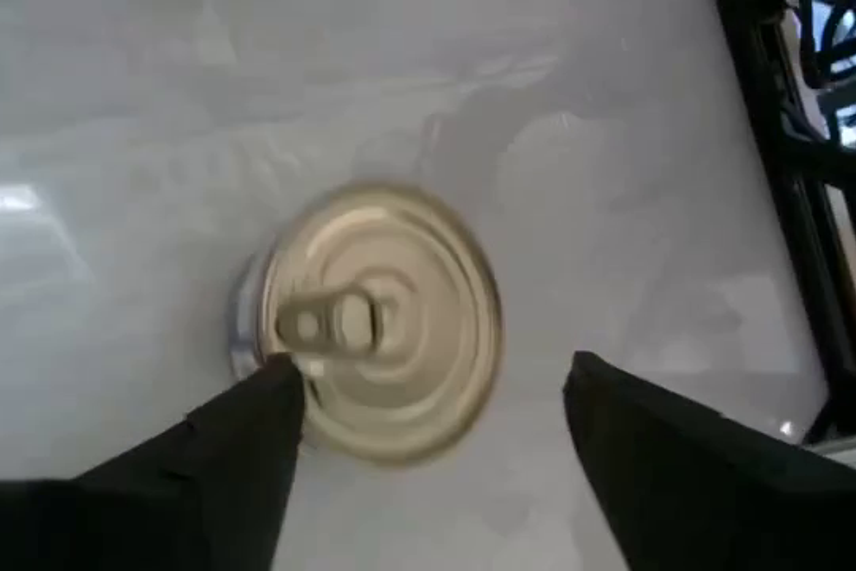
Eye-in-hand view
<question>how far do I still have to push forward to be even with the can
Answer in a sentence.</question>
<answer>Moving straight along its axis, the tool tip reaches the level of the can after 4.4 cm.</answer>
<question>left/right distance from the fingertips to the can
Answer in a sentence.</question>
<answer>The lateral shift required before the jaws line up with the can is 1.6 cm left.</answer>
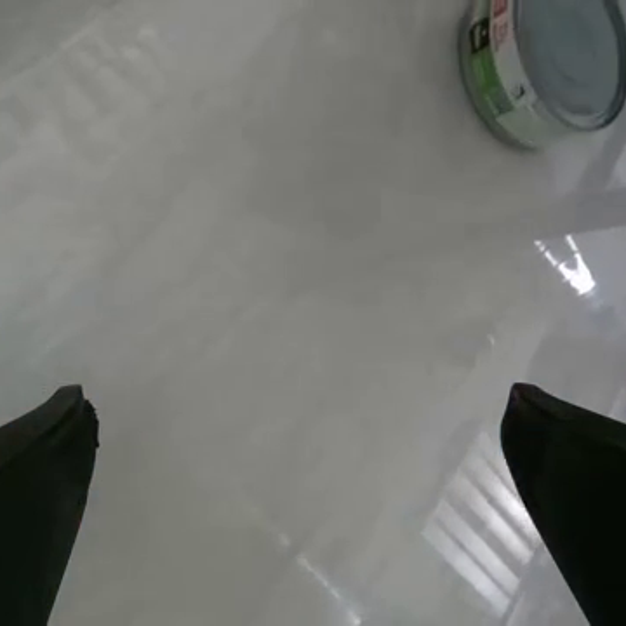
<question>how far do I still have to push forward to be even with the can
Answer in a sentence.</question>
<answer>Moving straight along its axis, the tool tip reaches the level of the can after 18.3 cm.</answer>
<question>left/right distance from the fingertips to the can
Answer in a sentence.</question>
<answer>The lateral shift required before the jaws line up with the can is 12.5 cm right.</answer>
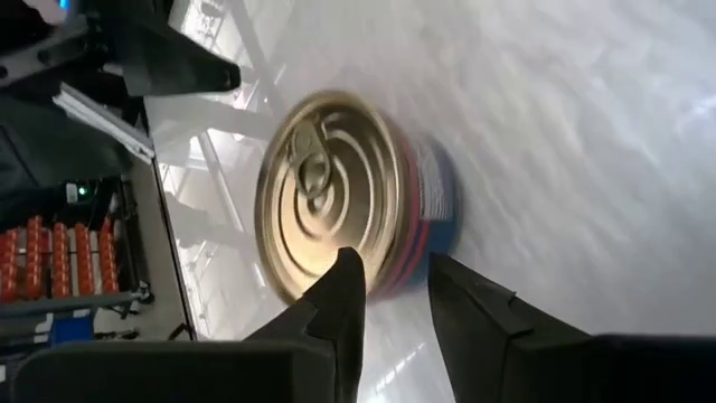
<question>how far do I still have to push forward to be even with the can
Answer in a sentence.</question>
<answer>Moving straight along its axis, the tool tip reaches the level of the can after 2.9 cm.</answer>
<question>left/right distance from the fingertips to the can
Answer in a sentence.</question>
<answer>The lateral shift required before the jaws line up with the can is 1.3 cm left.</answer>
